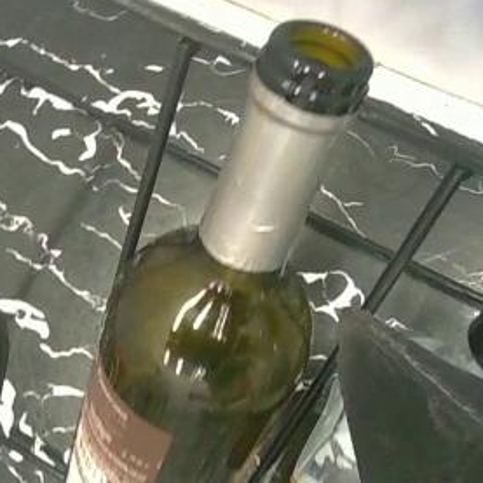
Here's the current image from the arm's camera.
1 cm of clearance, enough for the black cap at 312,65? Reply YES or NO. NO
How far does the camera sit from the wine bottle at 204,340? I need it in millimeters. 214 mm
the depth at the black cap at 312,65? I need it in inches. 6.2 in
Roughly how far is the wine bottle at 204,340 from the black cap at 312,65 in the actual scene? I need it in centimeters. 9.5 cm
